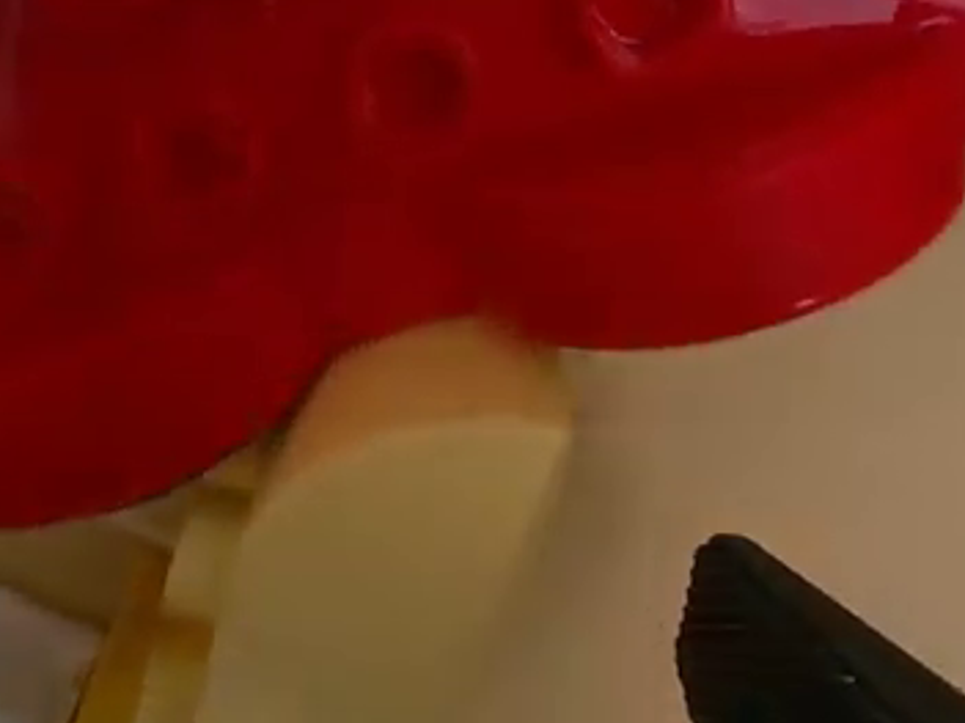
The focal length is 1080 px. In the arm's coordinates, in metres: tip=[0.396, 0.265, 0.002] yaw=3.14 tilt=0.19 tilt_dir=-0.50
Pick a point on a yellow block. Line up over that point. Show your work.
Yellow block: pixel (358, 641)
Where the gripper would land: (331, 603)
Offset right in the picture ≈ 0.004 m
Offset up in the picture ≈ 0.006 m (as if seen from straight overhead; perspective puts the point's pixel below the landing spot)
Picture right, in the arm's axes = (cos(yaw), sin(yaw)) = (cos(3.14), sin(3.14)) = (-1.000, 0.002)
Picture up, in the arm's axes = (-sin(yaw), cos(yaw)) = (-0.002, -1.000)
Move = offset right · picture right + offset up · picture up = 0.004 · (-1.000, 0.002) + 0.006 · (-0.002, -1.000) = (-0.004, -0.006) m
Goal = tip + move = (0.396, 0.265) + (-0.004, -0.006) = (0.392, 0.259) m
Distance to move = √((-0.004)² + (-0.006)²) = 0.007 m
Already lined up (within 0.02 m)? 0.007 < 0.02, so yes
